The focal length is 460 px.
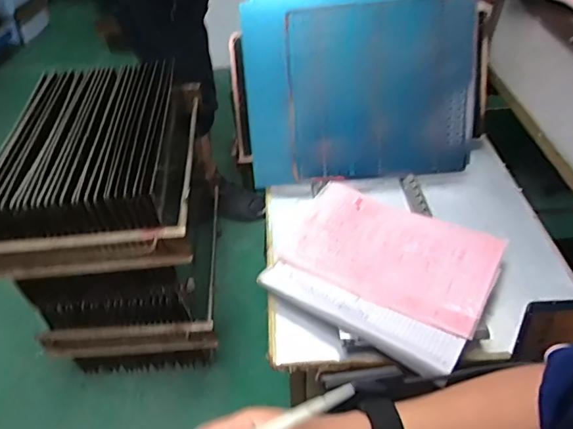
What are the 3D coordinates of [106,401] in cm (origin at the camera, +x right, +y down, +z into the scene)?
(-45.2, 47.2, 112.8)

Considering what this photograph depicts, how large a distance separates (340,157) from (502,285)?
0.355 meters

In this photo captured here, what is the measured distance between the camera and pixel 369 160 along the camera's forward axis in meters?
0.908

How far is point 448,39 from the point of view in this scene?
2.557 ft

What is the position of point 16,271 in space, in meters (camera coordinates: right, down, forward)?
(-0.512, 0.108, 0.836)

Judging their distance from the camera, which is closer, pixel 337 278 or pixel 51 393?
pixel 337 278

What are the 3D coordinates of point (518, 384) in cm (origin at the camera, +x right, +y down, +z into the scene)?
(18.4, 13.6, 38.4)

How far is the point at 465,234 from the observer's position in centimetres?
75.3

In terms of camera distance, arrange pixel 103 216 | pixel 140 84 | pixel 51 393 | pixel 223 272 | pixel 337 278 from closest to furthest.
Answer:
pixel 337 278 < pixel 103 216 < pixel 140 84 < pixel 51 393 < pixel 223 272

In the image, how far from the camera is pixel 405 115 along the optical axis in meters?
0.876

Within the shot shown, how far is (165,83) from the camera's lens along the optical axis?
1030 millimetres

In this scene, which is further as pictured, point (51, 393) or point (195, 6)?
point (195, 6)

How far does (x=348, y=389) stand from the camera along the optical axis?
1.075ft

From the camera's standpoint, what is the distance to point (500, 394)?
375 millimetres

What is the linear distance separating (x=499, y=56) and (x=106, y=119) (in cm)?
80.4

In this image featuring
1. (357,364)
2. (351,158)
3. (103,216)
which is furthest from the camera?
(351,158)

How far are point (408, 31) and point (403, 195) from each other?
292 millimetres

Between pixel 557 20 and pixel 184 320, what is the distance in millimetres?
887

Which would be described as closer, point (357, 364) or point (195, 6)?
point (357, 364)

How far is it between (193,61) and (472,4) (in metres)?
0.878

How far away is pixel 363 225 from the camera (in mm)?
802

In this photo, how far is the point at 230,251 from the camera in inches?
58.35

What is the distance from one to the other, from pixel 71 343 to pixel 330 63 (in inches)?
33.34
